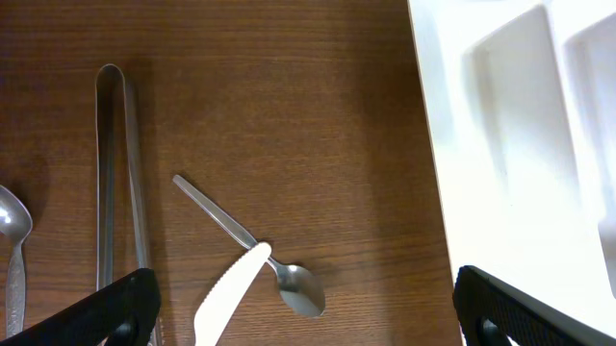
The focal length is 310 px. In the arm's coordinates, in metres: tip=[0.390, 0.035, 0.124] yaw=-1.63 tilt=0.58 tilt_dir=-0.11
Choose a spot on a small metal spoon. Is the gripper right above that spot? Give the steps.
Small metal spoon: at (288, 283)
Spot straight below the gripper: (301, 242)
Gap right in the picture ≈ -0.008 m
Gap up in the picture ≈ -0.028 m
Picture right, in the arm's axes = (cos(yaw), sin(yaw)) = (cos(-1.63), sin(-1.63)) = (-0.059, -0.998)
Picture up, in the arm's axes = (-sin(yaw), cos(yaw)) = (0.998, -0.059)
Move = gap right × picture right + gap up × picture up = -0.008 × (-0.059, -0.998) + (-0.028) × (0.998, -0.059) = (-0.027, 0.010) m
New position = tip + move = (0.390, 0.035) + (-0.027, 0.010) = (0.363, 0.045) m
Length of the move = √((-0.027)² + 0.010²) = 0.029 m
Lined up (within 0.02 m)? 0.029 ≥ 0.02, so no
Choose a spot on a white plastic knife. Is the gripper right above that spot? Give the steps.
White plastic knife: at (226, 303)
Spot straight below the gripper: (301, 242)
Gap right in the picture ≈ -0.052 m
Gap up in the picture ≈ -0.042 m
Picture right, in the arm's axes = (cos(yaw), sin(yaw)) = (cos(-1.63), sin(-1.63)) = (-0.059, -0.998)
Picture up, in the arm's axes = (-sin(yaw), cos(yaw)) = (0.998, -0.059)
Move = gap right × picture right + gap up × picture up = -0.052 × (-0.059, -0.998) + (-0.042) × (0.998, -0.059) = (-0.039, 0.054) m
New position = tip + move = (0.390, 0.035) + (-0.039, 0.054) = (0.351, 0.089) m
Length of the move = √((-0.039)² + 0.054²) = 0.067 m
Lined up (within 0.02 m)? 0.067 ≥ 0.02, so no
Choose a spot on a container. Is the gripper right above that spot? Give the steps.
Container: at (509, 144)
Spot straight below the gripper: (301, 242)
Gap right in the picture ≈ 0.156 m
Gap up in the picture ≈ 0.074 m
Picture right, in the arm's axes = (cos(yaw), sin(yaw)) = (cos(-1.63), sin(-1.63)) = (-0.059, -0.998)
Picture up, in the arm's axes = (-sin(yaw), cos(yaw)) = (0.998, -0.059)
Move = gap right × picture right + gap up × picture up = 0.156 × (-0.059, -0.998) + 0.074 × (0.998, -0.059) = (0.065, -0.160) m
New position = tip + move = (0.390, 0.035) + (0.065, -0.160) = (0.455, -0.125) m
Length of the move = √(0.065² + (-0.160)²) = 0.173 m
Lined up (within 0.02 m)? 0.173 ≥ 0.02, so no
